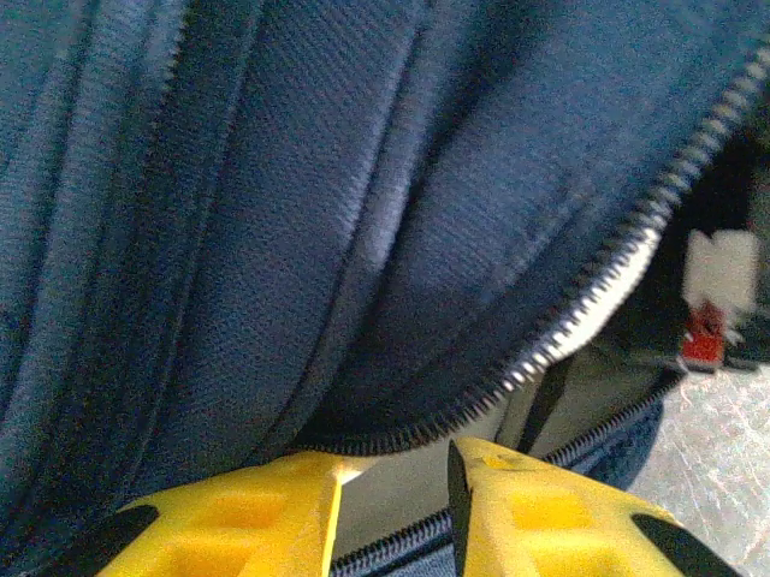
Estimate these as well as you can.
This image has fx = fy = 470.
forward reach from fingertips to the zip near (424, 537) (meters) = 0.039
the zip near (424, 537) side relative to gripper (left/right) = right
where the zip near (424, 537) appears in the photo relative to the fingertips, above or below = below
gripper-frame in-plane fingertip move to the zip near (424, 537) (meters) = 0.014 right and 0.075 down
